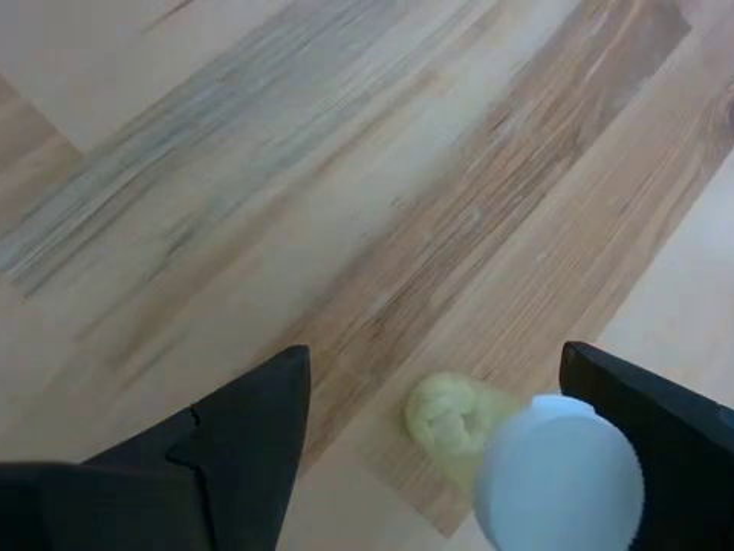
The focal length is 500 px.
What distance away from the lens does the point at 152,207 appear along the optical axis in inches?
4.53

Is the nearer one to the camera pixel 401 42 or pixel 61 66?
pixel 61 66

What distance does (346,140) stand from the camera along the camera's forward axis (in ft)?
0.429

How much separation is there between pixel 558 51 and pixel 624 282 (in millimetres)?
77

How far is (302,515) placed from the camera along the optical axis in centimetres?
12.0

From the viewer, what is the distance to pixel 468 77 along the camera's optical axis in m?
0.144

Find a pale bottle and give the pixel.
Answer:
[557,472]

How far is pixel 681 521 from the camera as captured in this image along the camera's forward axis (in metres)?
0.067

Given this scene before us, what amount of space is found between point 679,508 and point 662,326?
11.0 centimetres

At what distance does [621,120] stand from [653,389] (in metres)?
0.116

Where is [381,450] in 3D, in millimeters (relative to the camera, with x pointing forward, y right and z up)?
(128, 4, -45)

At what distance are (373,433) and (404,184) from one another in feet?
0.218

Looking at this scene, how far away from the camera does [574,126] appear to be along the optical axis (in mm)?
155

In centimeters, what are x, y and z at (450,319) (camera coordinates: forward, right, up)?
(13.6, 2.3, -1.2)

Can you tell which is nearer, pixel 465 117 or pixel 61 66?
pixel 61 66

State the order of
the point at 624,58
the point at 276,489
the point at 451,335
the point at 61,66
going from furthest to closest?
the point at 624,58 → the point at 451,335 → the point at 61,66 → the point at 276,489

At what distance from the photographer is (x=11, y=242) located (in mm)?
106

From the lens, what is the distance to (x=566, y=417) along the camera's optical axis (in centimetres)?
6.5
